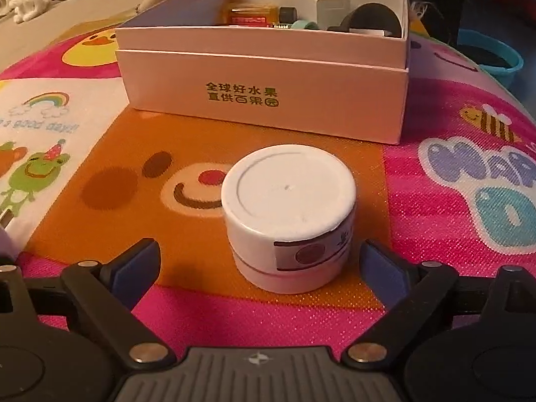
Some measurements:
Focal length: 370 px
How much jaw opening does the white round jar at column 287, row 196 require, in inches? Digits only.
1.9
What's the distance between the pink box at column 340, row 84 and the white round jar at column 287, row 196, in inches? Digits only.
3.6
